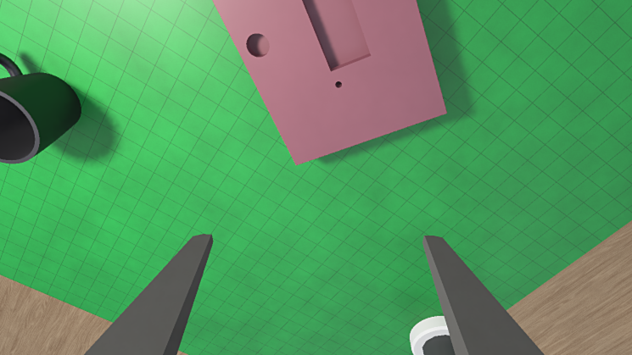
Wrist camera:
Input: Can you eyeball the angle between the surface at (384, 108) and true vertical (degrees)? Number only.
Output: 90
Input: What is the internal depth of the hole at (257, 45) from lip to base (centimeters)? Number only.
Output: 1
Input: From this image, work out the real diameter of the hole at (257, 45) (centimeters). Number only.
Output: 2
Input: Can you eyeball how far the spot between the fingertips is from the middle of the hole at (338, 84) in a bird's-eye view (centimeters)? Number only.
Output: 1
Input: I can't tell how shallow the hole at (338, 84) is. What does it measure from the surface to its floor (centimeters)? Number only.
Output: 1
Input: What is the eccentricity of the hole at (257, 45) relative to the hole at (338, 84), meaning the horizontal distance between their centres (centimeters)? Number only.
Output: 8
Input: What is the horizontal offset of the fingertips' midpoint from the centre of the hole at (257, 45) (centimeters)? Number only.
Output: 7
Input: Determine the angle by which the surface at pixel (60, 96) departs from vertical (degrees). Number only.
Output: 7
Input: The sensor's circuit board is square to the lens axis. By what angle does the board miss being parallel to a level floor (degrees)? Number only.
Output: 31
